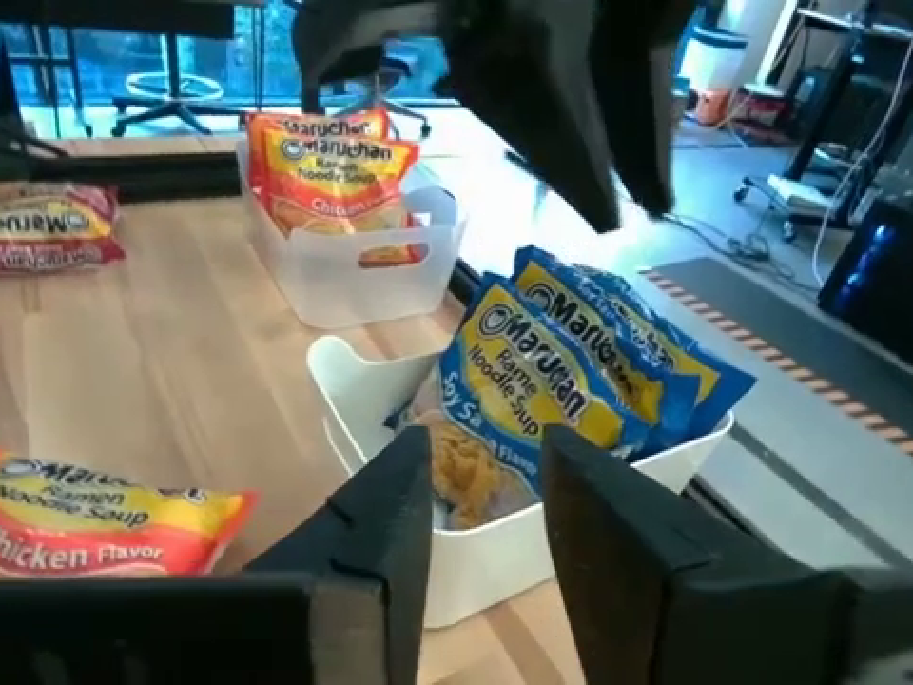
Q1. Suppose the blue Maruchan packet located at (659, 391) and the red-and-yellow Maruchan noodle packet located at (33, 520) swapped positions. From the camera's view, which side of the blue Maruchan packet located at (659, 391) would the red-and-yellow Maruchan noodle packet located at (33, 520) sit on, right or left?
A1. Right

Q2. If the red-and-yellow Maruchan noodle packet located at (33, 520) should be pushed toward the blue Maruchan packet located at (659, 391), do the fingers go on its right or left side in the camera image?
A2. Left

